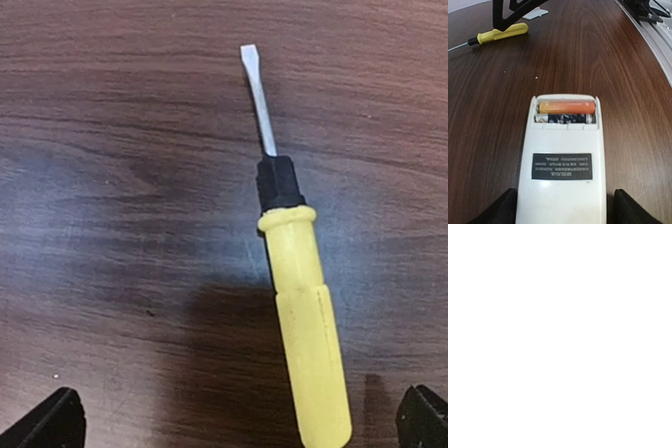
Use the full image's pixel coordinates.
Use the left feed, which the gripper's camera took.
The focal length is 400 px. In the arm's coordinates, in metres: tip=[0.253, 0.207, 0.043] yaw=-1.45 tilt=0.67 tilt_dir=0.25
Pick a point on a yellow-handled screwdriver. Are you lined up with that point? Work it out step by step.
Yellow-handled screwdriver: pixel (308, 335)
Where the gripper would land, going straight down: (253, 387)
Gap right in the picture ≈ 0.019 m
Gap up in the picture ≈ 0.020 m
Picture right, in the arm's axes = (cos(yaw), sin(yaw)) = (cos(-1.45), sin(-1.45)) = (0.121, -0.993)
Picture up, in the arm's axes = (-sin(yaw), cos(yaw)) = (0.993, 0.121)
Move = gap right * picture right + gap up * picture up = 0.019 * (0.121, -0.993) + 0.020 * (0.993, 0.121) = (0.022, -0.016) m
Goal = tip + move = (0.253, 0.207) + (0.022, -0.016) = (0.275, 0.191) m
Distance to move = sqrt(0.022^2 + (-0.016)^2) = 0.027 m
Lined up (within 0.02 m)? 0.027 >= 0.02, so no
